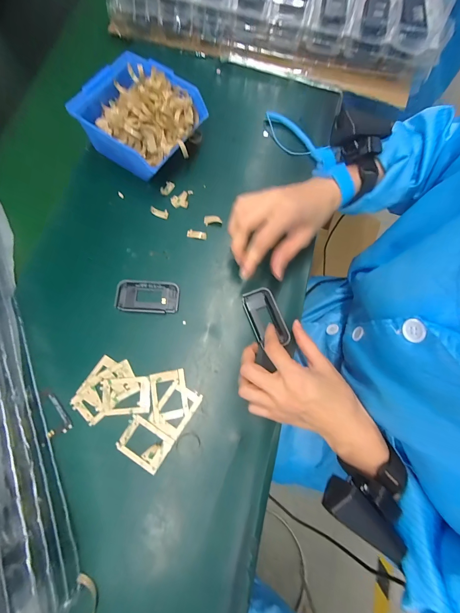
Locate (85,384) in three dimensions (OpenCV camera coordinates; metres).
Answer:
(-0.165, 0.089, 0.305)

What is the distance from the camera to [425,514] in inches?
9.08

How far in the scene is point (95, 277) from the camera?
13.67 inches

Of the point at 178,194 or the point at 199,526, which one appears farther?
the point at 178,194

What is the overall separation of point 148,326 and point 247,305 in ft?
0.41

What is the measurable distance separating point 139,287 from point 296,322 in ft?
0.65

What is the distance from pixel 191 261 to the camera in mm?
351

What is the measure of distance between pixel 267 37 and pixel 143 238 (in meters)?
0.37

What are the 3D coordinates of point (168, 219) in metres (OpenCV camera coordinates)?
(-0.084, -0.119, 0.364)

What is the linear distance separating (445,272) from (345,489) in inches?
8.11

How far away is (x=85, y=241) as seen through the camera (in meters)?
0.36

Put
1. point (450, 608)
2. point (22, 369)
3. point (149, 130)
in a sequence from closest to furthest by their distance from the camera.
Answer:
point (450, 608), point (22, 369), point (149, 130)

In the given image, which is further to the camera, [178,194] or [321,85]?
[321,85]

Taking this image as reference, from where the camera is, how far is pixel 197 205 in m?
0.37

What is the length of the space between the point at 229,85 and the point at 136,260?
0.34 meters

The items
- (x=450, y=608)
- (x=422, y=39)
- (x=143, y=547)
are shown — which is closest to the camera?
(x=450, y=608)

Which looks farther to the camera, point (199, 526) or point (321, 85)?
point (321, 85)

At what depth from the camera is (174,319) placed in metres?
0.33

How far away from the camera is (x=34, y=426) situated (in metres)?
0.28

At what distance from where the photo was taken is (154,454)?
0.955 feet

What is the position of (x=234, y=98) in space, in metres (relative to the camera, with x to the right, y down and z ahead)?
(0.007, -0.343, 0.439)

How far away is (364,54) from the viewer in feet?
1.31

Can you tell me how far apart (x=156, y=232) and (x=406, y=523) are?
1.324 ft
